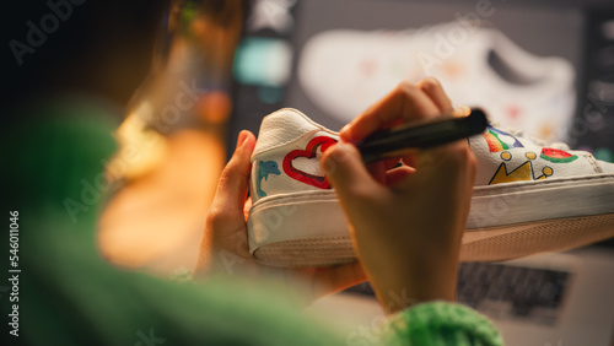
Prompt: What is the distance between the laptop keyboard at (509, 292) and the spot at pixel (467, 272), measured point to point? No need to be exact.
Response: ~5 cm

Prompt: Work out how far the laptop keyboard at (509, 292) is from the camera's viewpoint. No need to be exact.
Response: ~55 cm

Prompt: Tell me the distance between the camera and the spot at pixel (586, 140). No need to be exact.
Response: ~62 cm

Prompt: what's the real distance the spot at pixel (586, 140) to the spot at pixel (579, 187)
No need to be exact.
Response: ~31 cm

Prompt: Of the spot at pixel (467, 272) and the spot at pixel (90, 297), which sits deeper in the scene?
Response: the spot at pixel (467, 272)

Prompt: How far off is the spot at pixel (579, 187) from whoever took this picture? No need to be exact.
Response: ~36 cm

